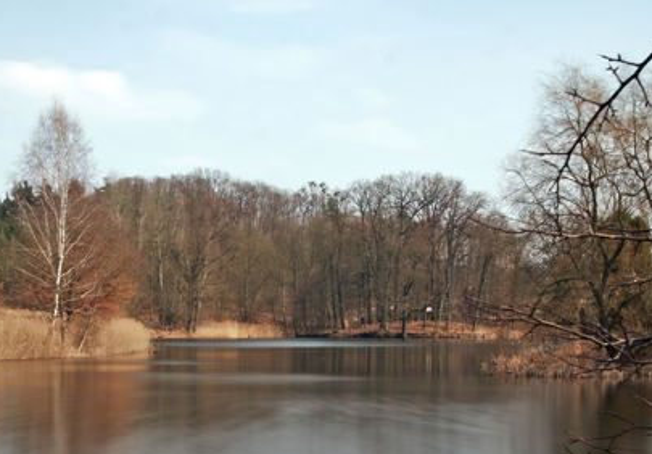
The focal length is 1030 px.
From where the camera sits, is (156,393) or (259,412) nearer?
(259,412)

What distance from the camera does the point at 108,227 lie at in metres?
34.8

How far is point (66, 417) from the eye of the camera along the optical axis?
16439mm

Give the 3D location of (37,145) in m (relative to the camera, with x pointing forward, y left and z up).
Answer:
(33.37, 9.46, 2.68)

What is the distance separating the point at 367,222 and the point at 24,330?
3057 cm

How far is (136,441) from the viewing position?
546 inches

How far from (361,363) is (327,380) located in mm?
8372

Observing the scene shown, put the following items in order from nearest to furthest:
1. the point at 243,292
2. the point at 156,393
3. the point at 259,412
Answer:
the point at 259,412
the point at 156,393
the point at 243,292

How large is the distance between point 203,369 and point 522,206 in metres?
10.2

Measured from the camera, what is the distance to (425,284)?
57.2m

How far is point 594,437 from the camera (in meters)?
15.0

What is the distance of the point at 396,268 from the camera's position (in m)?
57.3

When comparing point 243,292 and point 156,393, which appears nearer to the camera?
point 156,393

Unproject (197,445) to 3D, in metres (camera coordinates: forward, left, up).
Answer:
(13.76, 1.76, -2.99)

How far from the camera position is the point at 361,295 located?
2319 inches

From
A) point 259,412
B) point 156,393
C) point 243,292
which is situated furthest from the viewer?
point 243,292

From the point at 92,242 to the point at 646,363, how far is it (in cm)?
3084

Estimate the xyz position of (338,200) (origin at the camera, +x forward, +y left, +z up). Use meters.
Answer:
(61.73, -0.67, 1.48)

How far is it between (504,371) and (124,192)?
29794mm

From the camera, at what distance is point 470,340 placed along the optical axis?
48.9m

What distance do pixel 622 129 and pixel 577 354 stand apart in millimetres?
957

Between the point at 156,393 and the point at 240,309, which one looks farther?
the point at 240,309

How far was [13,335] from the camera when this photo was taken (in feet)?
100
